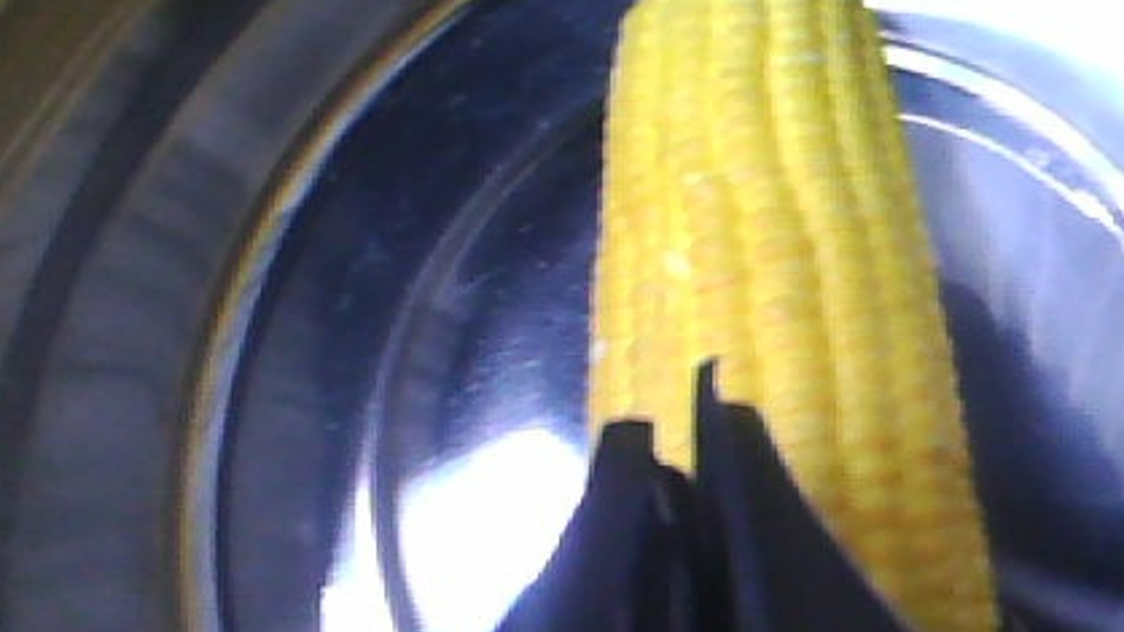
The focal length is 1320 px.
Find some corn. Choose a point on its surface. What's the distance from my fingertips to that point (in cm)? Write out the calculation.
Where the fingertips would meet: at (695, 517), depth ~ 11.7 cm
Corn: at (762, 246), depth ~ 14.9 cm
Ahead = object depth - fingertip depth = 14.9 - 11.7 = 3.2 cm
Right of the fingertips ~ 0.8 cm
Down from the fingertips ~ -2.2 cm
Straight-line distance = sqrt(ahead**2 + right**2 + down**2) = sqrt(3.2**2 + 0.8**2 + (-2.2)**2) = 4.0 cm
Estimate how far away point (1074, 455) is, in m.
0.197
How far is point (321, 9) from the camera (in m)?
0.208
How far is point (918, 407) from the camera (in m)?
0.144
